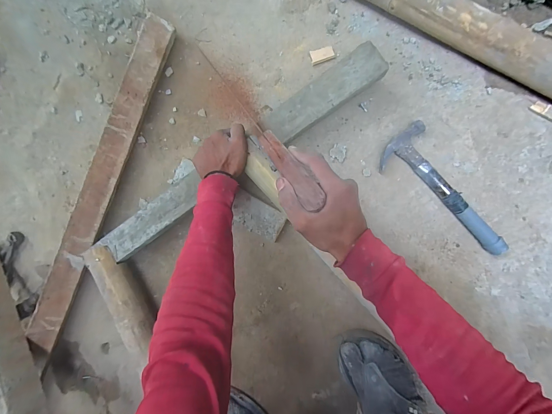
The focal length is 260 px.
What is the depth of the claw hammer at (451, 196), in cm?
48.1
